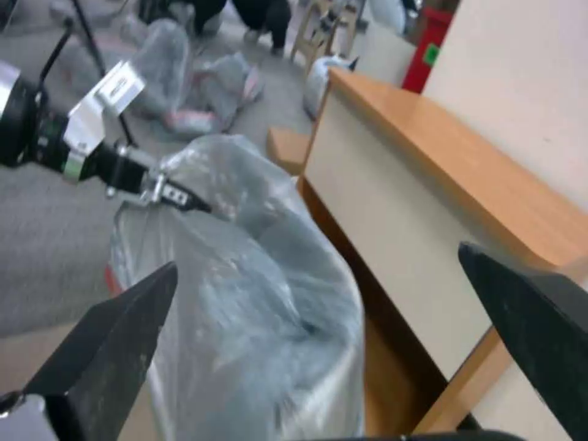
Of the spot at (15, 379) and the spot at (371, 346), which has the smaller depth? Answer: The spot at (15, 379) and the spot at (371, 346) differ in depth, and the closer of them is the spot at (15, 379).
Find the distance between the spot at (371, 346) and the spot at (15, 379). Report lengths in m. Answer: As the crow flies, the spot at (371, 346) to the spot at (15, 379) is 0.649 m.
